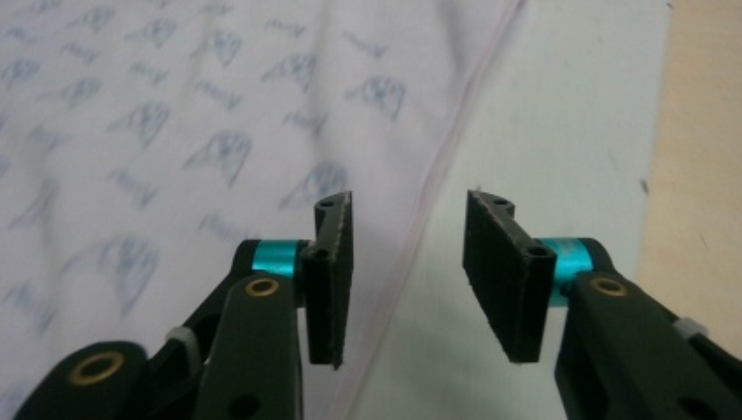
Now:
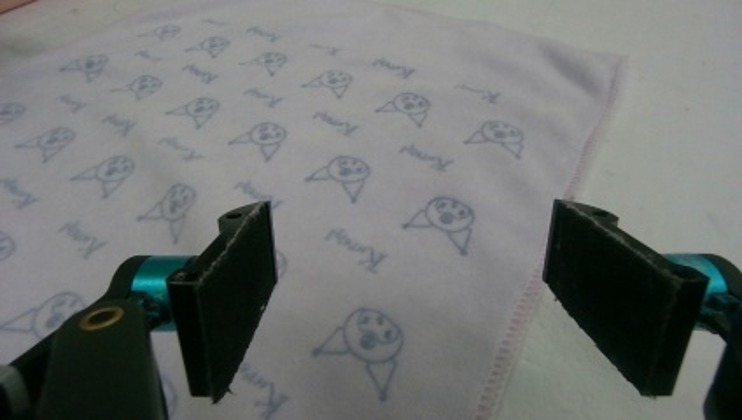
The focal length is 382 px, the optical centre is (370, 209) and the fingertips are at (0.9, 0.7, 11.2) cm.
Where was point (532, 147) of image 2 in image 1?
[414, 102]
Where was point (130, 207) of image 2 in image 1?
[3, 211]
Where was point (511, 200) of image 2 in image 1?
[389, 162]
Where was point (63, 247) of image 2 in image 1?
out of view
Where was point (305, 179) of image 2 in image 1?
[184, 161]
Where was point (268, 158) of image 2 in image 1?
[147, 142]
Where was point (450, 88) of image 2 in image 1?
[338, 45]
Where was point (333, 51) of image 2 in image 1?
[224, 12]
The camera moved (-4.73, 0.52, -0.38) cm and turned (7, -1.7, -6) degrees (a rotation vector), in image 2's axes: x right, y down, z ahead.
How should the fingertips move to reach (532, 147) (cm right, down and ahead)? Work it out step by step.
Match in image 1: (414, 102)
Lens distortion: small
With the camera's turn undone = (414, 102) rotated by (-7, 1.7, 6) degrees = (433, 156)
Shift in x = 433 − 532 = -99 px
Pixels from centre = 433 − 370 = 63 px
Depth = (focal length × move right − pixels from centre × move ahead) / shift = (382 × (-4.73) − 63 × (-0.38)) / (-99) = (-1806.86 − (-23.94)) / (-99) = -1782.92 / (-99) = 18.0 cm
Right of the camera = (x − centre x) × depth / focal length = (532 − 370) × 18.0 / 382 = 7.6 cm
Down from the camera = (y − centre y) × depth / focal length = (147 − 209) × 18.0 / 382 = -2.9 cm
Offset = (right, down, depth) − fingertips = (7.6, -2.9, 18.0) − (0.9, 0.7, 11.2) = (6.7, -3.6, 6.8) cm
Is that point where the fingertips would close? no
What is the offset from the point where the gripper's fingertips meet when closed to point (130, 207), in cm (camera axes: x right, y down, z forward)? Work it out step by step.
Match in image 1: (3, 211)
Lens distortion: small
With the camera's turn undone = (3, 211) rotated by (-7, 1.7, 6) degrees = (23, 220)
Shift in x = 23 − 130 = -107 px
Pixels from centre = 23 − 370 = -347 px
Depth = (focal length × move right − pixels from centre × move ahead) / shift = (382 × (-4.73) − (-347) × (-0.38)) / (-107) = (-1806.86 − 131.86) / (-107) = -1938.72 / (-107) = 18.1 cm
Right of the camera = (x − centre x) × depth / focal length = (130 − 370) × 18.1 / 382 = -11.4 cm
Down from the camera = (y − centre y) × depth / focal length = (207 − 209) × 18.1 / 382 = -0.1 cm
Offset = (right, down, depth) − fingertips = (-11.4, -0.1, 18.1) − (0.9, 0.7, 11.2) = (-12.3, -0.8, 6.9) cm
Is that point where the fingertips would close? no
